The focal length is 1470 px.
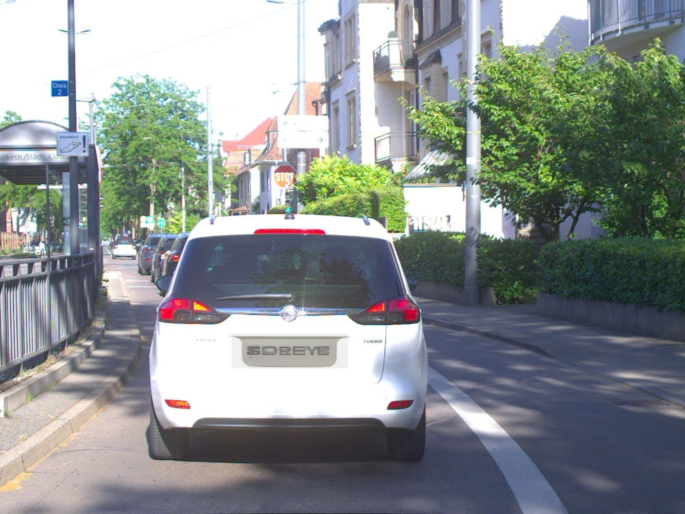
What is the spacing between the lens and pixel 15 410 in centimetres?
1076

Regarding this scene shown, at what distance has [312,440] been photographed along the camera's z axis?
9.69 m

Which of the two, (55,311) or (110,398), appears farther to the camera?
(55,311)

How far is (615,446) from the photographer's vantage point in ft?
35.7

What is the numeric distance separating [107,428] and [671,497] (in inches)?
182

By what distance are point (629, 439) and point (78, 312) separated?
6614 millimetres

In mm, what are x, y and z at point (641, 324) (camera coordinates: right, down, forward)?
(4171, 944, 20579)

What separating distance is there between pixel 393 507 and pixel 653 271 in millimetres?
12292

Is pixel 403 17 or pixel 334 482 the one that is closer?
pixel 334 482

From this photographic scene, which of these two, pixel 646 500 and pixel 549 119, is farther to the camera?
pixel 549 119

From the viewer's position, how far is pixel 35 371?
12.8 m

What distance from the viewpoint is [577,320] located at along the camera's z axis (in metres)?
23.2

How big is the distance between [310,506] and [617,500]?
183 centimetres

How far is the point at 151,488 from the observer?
347 inches

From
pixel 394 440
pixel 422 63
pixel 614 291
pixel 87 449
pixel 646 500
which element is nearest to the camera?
pixel 646 500

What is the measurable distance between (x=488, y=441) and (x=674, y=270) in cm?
889

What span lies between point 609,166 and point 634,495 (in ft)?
51.3

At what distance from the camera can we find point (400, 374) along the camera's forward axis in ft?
29.3

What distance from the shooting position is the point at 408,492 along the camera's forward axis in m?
8.84

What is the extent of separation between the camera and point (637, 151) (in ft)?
75.2

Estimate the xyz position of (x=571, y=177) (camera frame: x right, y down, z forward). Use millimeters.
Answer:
(4391, -1507, 28203)

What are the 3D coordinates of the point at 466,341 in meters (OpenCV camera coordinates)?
(1.75, 1.19, 20.86)

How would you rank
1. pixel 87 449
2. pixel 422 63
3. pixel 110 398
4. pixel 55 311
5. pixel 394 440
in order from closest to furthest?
pixel 394 440
pixel 87 449
pixel 110 398
pixel 55 311
pixel 422 63
